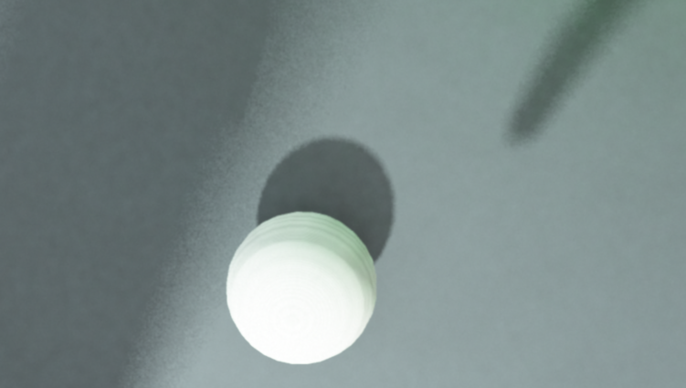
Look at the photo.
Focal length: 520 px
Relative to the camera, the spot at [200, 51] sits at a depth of 155 millimetres.
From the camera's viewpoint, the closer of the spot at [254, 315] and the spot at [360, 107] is the spot at [254, 315].
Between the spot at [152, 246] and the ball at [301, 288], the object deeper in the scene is the spot at [152, 246].
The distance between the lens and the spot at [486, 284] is 168 millimetres.
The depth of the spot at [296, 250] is 131 millimetres.
